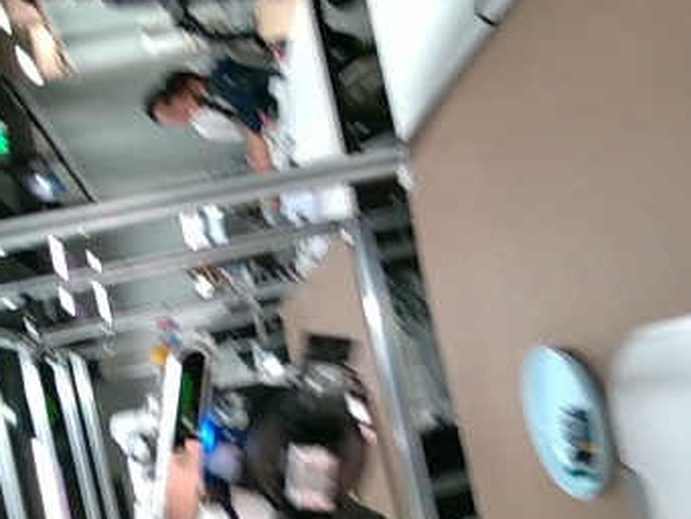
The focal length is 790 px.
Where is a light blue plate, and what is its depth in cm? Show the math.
Location: (566, 414)
Edges: (543, 347), (593, 497)
Apparent size = √((593 - 543)² + (497 - 347)²) = 158 px
Actual size ≈ 18.7 cm
Distance from the camera = focal length × actual size / apparent size = 790 × 18.7 / 158 = 93.5 cm
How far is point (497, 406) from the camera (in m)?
1.227
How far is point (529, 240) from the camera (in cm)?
97.6
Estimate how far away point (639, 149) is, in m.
0.700
